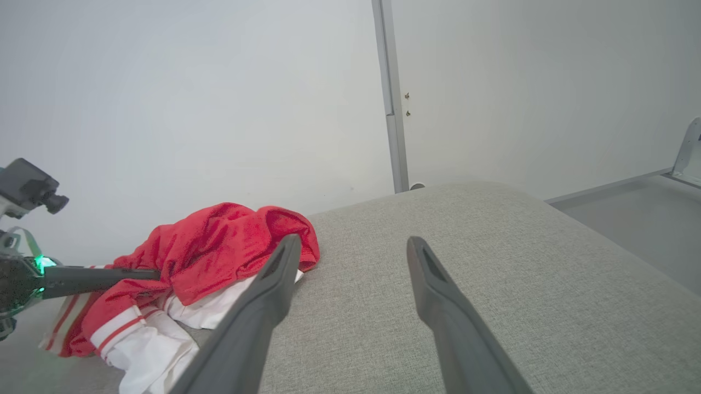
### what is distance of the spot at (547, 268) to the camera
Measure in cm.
25.6 cm

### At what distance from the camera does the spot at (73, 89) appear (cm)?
45.2 cm

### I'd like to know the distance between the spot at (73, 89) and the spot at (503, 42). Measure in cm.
85.9 cm

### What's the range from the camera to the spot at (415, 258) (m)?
0.095 m

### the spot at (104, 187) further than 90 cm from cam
No

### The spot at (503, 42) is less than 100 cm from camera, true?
Yes

